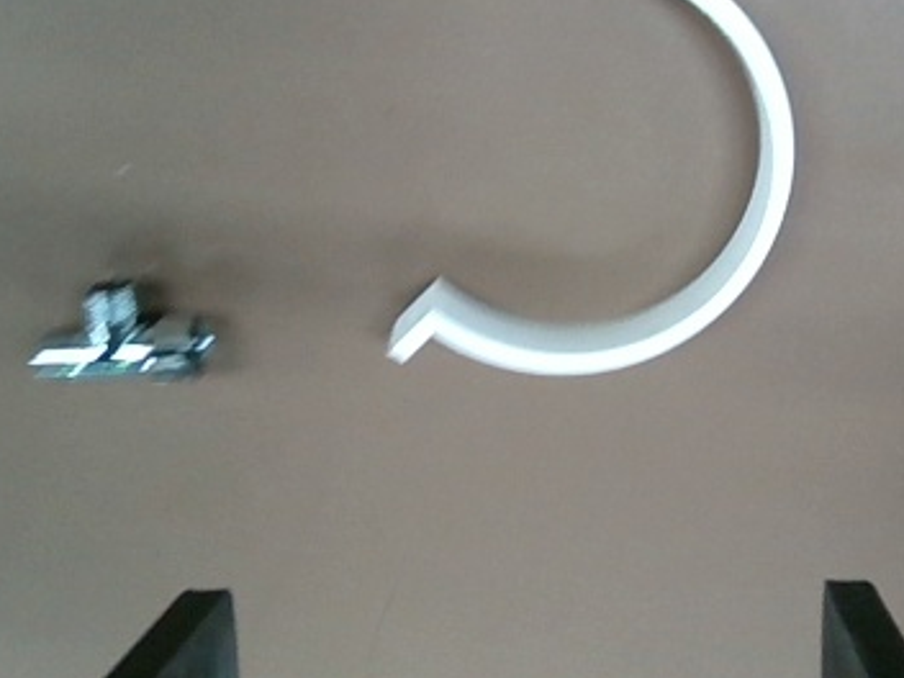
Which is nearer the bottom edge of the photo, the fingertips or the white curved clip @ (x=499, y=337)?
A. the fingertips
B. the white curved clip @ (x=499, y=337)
A
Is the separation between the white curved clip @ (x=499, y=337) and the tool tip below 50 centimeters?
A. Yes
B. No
A
